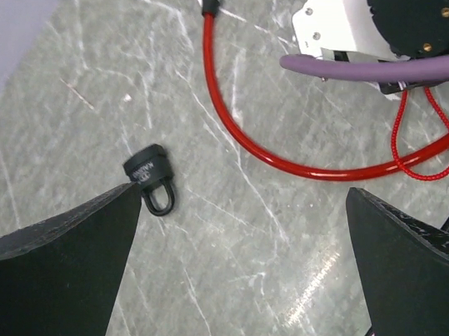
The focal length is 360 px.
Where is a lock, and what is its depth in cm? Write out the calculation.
Pixel: (147, 167)
Opposite edges: (139, 151), (173, 205)
Size in pixels = sqrt((173 - 139)^2 + (205 - 151)^2) = 64 px
Real size: about 8.3 cm
Distance from the camera = focal length * real size / size in pixels = 360 * 8.3 / 64 = 46.7 cm
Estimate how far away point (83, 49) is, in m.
0.59
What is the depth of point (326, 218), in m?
0.39
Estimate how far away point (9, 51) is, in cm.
63.0
